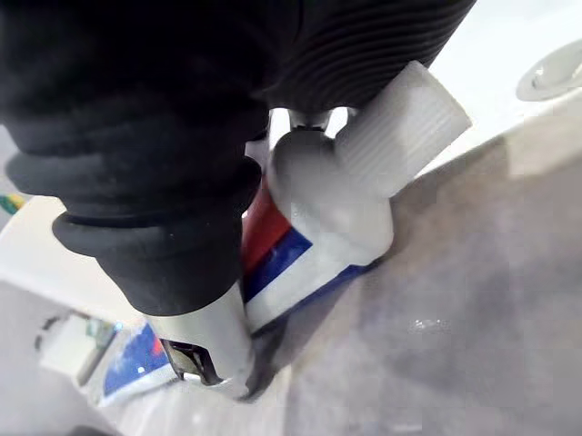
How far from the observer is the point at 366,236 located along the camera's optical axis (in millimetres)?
91

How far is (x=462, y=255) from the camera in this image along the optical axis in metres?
0.053

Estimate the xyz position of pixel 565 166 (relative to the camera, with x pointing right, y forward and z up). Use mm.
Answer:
(68, 67, 15)

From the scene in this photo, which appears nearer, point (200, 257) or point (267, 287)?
point (200, 257)

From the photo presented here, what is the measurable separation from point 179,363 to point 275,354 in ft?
0.125

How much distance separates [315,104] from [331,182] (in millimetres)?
22

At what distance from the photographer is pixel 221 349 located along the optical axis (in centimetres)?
9.3

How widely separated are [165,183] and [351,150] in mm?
51

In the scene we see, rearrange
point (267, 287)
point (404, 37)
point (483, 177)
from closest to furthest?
point (404, 37) < point (483, 177) < point (267, 287)

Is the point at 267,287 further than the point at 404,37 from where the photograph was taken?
Yes

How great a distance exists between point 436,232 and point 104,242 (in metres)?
0.086

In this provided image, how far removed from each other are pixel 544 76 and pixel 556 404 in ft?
1.028

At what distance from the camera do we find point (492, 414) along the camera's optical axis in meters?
0.034

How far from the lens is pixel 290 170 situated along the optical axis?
0.083 metres

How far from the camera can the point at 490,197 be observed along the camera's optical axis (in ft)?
0.249

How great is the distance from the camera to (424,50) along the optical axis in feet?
0.226

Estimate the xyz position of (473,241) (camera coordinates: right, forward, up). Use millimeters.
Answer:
(44, 64, -3)

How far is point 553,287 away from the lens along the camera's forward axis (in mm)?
38

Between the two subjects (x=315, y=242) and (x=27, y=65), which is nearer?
(x=27, y=65)

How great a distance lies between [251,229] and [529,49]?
1.033 ft

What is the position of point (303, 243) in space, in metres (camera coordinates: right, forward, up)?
(0.006, 0.092, -0.005)

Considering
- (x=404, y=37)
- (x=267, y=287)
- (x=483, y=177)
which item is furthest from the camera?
(x=267, y=287)

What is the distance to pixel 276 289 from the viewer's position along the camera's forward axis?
0.101 m
